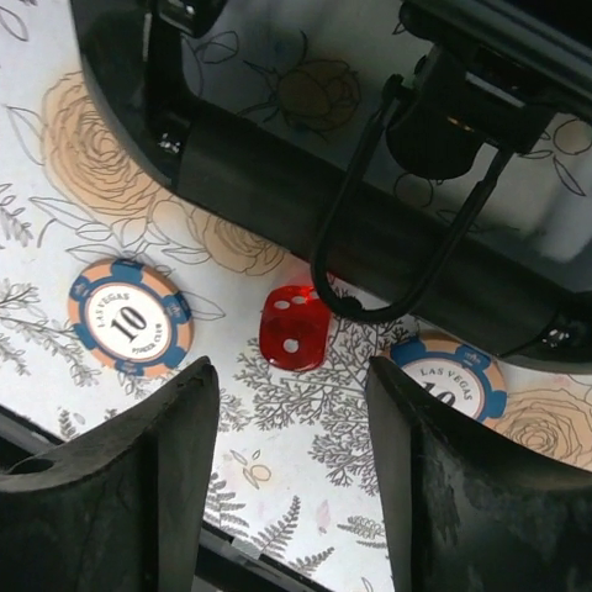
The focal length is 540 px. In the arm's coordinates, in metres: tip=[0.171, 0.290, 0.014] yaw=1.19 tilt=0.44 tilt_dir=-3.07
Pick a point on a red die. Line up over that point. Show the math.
Red die: at (295, 315)
Spot straight below the gripper: (299, 347)
Error right in the image ≈ 0.001 m
Error up in the image ≈ 0.019 m
Image right, in the arm's axes = (cos(yaw), sin(yaw)) = (cos(1.19), sin(1.19)) = (0.372, 0.928)
Image up, in the arm's axes = (-sin(yaw), cos(yaw)) = (-0.928, 0.372)
Move = error right × image right + error up × image up = 0.001 × (0.372, 0.928) + 0.019 × (-0.928, 0.372) = (-0.017, 0.008) m
Target = tip + move = (0.171, 0.290) + (-0.017, 0.008) = (0.154, 0.298) m
Distance to move = √((-0.017)² + 0.008²) = 0.019 m
Already lined up (within 0.02 m)? 0.019 < 0.02, so yes
